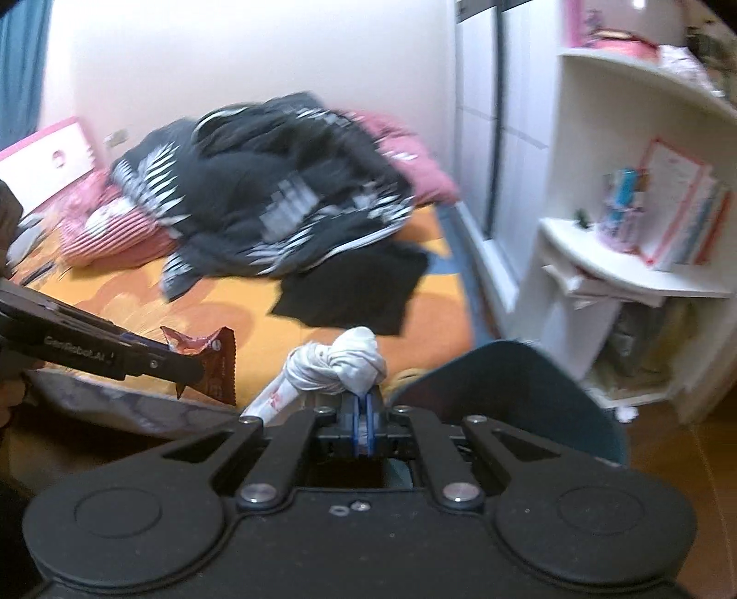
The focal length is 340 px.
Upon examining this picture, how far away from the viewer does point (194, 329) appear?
534 millimetres

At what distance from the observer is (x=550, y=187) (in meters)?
0.669

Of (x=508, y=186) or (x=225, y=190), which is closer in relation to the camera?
(x=225, y=190)

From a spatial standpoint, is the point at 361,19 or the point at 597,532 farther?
the point at 361,19

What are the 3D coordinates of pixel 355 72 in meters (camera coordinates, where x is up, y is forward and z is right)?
(1.197, 1.398, -0.038)

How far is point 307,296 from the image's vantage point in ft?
1.818

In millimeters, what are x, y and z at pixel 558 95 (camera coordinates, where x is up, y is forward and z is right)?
(462, 528, 415)

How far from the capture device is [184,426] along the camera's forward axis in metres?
0.533

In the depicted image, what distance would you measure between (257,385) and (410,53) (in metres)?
1.676

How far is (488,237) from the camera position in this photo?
4.273 feet

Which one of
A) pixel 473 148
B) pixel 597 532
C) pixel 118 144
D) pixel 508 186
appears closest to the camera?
pixel 597 532

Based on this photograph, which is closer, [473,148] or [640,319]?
[640,319]

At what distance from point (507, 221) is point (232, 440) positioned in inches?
47.73

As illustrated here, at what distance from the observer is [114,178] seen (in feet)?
2.200

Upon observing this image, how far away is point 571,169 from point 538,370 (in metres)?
0.538

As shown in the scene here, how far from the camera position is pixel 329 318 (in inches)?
20.00

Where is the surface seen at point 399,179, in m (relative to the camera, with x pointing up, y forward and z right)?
(0.254, 0.616, 0.069)

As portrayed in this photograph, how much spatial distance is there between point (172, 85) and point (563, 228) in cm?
199.3

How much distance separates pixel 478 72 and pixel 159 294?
1337 mm

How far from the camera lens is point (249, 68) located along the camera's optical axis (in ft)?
4.471

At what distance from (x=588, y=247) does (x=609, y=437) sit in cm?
48.4

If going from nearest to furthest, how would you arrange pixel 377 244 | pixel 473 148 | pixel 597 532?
pixel 597 532
pixel 377 244
pixel 473 148

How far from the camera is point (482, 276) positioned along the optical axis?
1254mm
